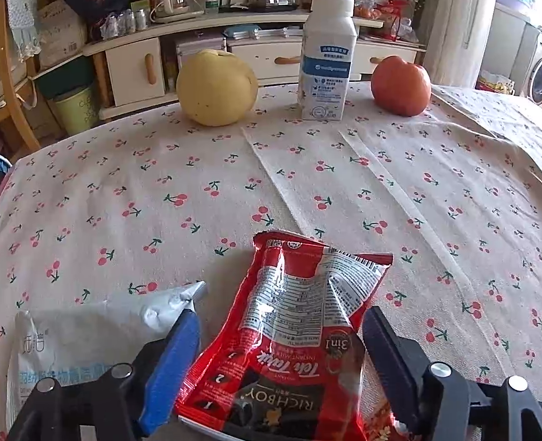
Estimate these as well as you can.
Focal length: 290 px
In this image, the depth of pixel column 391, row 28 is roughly 120cm.
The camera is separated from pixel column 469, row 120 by 31cm.
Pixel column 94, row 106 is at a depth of 112cm.
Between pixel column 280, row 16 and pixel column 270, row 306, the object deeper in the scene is pixel column 280, row 16.
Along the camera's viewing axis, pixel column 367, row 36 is 126cm out.
